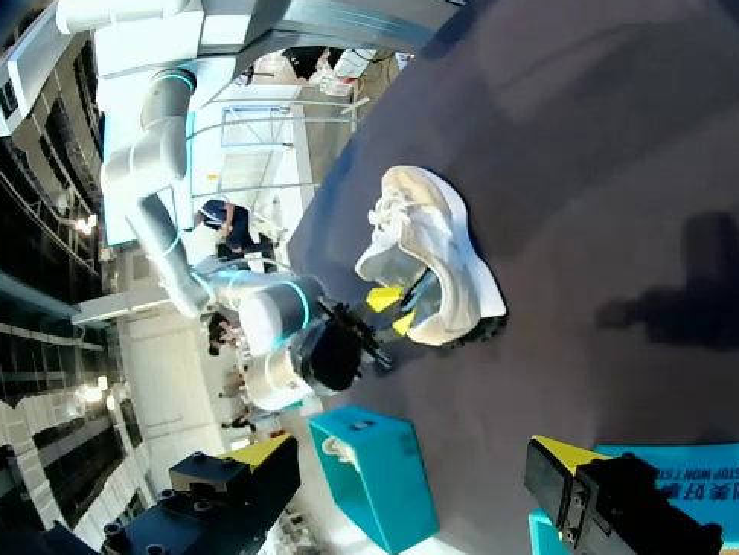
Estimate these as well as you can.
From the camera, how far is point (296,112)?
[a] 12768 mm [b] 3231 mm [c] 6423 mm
[b] 3231 mm

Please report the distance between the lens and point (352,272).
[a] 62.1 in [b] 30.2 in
[b] 30.2 in

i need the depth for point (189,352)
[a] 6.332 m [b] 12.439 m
[a] 6.332 m

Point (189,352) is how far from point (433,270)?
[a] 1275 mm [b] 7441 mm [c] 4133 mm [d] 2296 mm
[b] 7441 mm

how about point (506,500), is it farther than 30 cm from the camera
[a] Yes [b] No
[a] Yes

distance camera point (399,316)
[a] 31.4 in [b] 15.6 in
[b] 15.6 in

